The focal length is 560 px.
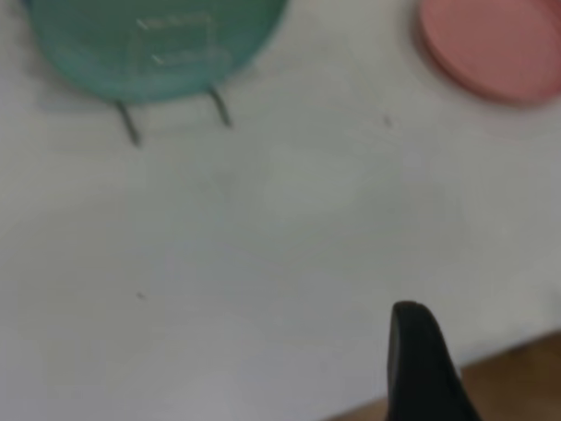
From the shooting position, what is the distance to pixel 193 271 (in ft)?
1.482

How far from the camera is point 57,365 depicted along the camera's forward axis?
0.403m

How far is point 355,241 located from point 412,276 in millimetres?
57

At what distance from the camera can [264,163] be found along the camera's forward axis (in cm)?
50.9

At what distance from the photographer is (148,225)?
1.516 feet

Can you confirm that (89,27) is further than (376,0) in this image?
No

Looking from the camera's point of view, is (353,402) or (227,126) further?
(227,126)

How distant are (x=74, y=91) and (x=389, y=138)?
0.959ft

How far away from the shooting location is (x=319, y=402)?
0.425 metres

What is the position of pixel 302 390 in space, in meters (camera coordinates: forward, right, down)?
(0.427, 0.016, 0.136)

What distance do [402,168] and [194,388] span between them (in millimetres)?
274

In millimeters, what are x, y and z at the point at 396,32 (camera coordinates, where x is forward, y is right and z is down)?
(615, 125, -193)

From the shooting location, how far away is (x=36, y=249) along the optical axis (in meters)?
0.437

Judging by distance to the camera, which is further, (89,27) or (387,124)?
(387,124)

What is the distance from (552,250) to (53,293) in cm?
43.1

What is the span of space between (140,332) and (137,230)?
0.084 metres

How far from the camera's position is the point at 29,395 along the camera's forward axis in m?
0.392

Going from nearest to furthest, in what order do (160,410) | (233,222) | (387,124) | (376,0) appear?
(160,410) < (233,222) < (387,124) < (376,0)

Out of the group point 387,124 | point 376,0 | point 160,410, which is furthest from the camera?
point 376,0

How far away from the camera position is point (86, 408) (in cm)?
39.5

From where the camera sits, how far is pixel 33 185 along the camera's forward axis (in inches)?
18.08

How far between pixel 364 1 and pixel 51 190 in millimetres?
388

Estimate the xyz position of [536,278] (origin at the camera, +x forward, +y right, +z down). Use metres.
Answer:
(0.506, 0.229, 0.061)
